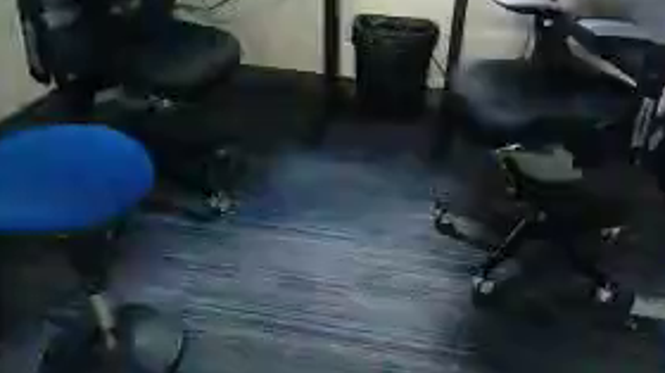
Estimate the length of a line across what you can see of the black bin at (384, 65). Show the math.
True size ≈ 30.0 cm
Opposite edges: (357, 64), (426, 69)
Size in pixels = √((426 − 357)² + (69 − 64)²) = 69 px
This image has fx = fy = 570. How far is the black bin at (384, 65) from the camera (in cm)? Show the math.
Distance = focal length × true size ÷ size in pixels = 570 × 30.0 ÷ 69 = 247.8 cm
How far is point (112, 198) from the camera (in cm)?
99.7
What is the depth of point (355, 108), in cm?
266.3
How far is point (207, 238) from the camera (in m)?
1.811
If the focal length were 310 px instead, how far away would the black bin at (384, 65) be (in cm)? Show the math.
Distance = focal length × true size ÷ size in pixels = 310 × 30.0 ÷ 69 = 134.8 cm
